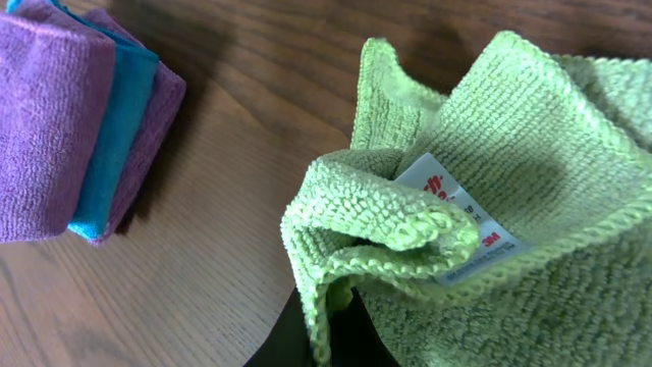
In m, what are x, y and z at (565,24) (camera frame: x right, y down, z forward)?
(0.096, -0.062, 0.130)

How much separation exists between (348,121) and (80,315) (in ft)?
0.86

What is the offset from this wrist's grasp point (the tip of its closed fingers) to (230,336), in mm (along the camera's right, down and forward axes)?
(-53, 54, 94)

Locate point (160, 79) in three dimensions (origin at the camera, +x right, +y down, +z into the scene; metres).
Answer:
(-0.107, -0.068, 0.216)

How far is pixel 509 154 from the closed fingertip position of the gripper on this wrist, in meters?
0.07

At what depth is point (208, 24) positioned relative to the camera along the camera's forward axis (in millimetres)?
231

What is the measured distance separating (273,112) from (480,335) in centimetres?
14.9

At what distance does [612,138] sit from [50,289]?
0.39m

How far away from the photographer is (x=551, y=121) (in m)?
0.10

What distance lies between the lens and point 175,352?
20.8cm

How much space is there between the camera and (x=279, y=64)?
0.20 metres

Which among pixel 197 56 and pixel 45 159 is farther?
pixel 197 56

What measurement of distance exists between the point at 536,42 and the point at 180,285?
0.759 ft

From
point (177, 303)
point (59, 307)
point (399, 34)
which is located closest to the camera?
point (399, 34)

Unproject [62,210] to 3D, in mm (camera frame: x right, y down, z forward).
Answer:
(-151, 17, 190)

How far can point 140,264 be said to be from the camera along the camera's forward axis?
9.20 inches

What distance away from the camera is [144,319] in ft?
0.74

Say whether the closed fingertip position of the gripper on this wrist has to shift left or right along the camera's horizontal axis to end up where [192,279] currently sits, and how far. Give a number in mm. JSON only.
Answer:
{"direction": "left", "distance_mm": 83}

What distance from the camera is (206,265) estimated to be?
0.20 metres

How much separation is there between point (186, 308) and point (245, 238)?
0.211 ft

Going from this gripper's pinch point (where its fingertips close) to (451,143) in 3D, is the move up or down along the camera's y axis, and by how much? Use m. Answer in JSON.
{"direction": "up", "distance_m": 0.047}

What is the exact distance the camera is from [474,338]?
0.10 meters

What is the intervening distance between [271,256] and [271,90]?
0.317 ft

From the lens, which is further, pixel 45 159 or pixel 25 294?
pixel 25 294

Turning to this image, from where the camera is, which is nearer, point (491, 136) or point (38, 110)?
point (491, 136)

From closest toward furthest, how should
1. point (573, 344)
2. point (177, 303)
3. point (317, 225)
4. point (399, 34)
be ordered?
point (317, 225) < point (573, 344) < point (399, 34) < point (177, 303)

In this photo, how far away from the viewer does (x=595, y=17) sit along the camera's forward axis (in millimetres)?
125
